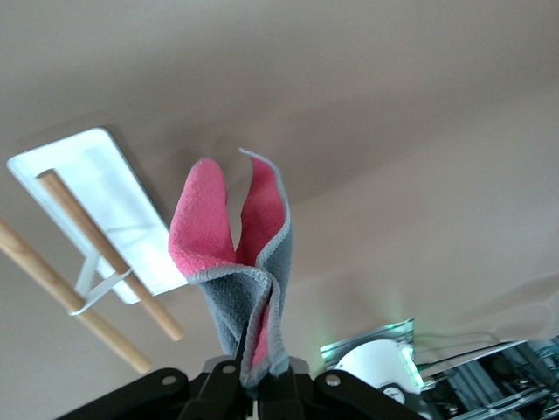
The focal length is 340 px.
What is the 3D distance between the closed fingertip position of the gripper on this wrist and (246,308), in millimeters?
20

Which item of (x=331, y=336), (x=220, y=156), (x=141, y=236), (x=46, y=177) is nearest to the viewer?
(x=46, y=177)

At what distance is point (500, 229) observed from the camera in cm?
58.6

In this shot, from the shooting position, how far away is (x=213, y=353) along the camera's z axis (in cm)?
59.0

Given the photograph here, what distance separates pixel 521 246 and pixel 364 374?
37.9 centimetres

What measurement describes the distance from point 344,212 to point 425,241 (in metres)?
0.170

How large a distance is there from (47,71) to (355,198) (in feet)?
1.246

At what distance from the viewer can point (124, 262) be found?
1.080ft

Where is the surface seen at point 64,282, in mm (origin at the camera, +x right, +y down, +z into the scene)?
(-191, 60, 294)

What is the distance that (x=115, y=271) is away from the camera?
0.327 metres

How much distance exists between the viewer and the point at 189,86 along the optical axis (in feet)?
1.153

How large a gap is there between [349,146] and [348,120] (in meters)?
0.035

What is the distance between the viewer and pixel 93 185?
1.243ft

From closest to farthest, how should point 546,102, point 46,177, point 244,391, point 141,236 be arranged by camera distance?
point 244,391 < point 46,177 < point 141,236 < point 546,102

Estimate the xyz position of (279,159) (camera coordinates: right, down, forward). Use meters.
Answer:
(-0.003, -0.067, 0.419)

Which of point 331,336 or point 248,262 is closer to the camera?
point 248,262

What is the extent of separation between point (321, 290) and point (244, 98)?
13.26 inches

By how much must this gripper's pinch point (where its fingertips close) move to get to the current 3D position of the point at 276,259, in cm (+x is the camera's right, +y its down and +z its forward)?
(0.7, -4.0, 0.3)

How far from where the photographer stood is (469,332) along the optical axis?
2.464 ft

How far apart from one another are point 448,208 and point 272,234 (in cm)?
43.2

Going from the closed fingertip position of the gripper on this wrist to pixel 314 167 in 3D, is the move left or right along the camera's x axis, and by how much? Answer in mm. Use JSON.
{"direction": "right", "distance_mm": 51}

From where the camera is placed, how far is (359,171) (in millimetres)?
455

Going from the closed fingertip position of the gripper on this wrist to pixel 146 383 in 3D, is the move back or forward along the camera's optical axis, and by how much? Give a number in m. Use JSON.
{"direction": "back", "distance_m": 0.057}

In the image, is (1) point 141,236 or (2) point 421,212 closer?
(1) point 141,236

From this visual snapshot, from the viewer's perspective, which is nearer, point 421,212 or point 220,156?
point 220,156

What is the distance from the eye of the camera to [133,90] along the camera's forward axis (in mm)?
342

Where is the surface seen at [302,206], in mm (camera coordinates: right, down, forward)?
(28, -10, 465)
